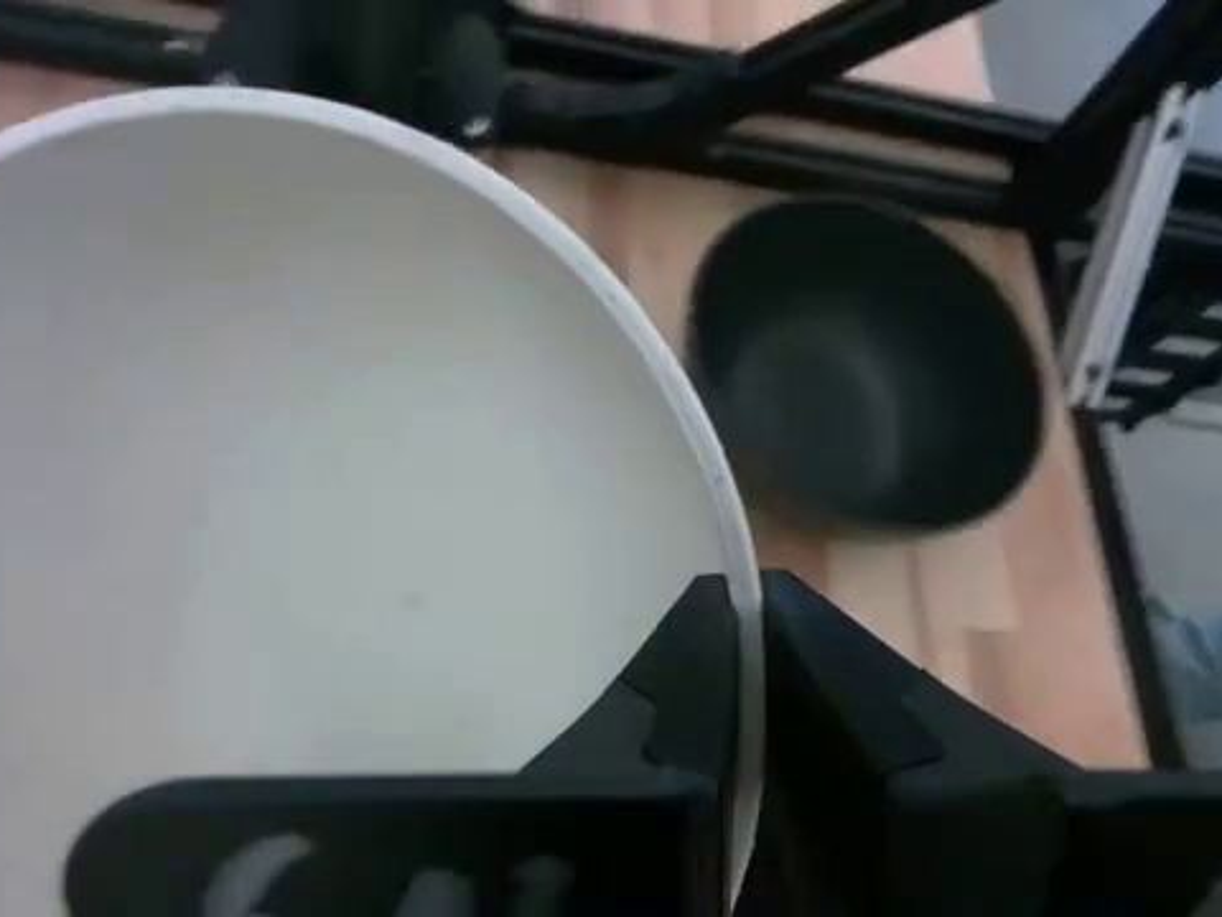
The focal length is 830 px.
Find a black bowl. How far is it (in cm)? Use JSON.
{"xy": [864, 360], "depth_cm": 38.1}
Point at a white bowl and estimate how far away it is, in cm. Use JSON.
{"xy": [291, 508], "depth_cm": 13.9}
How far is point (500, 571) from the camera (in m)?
0.135
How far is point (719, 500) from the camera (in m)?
0.098
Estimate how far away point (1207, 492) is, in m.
1.524
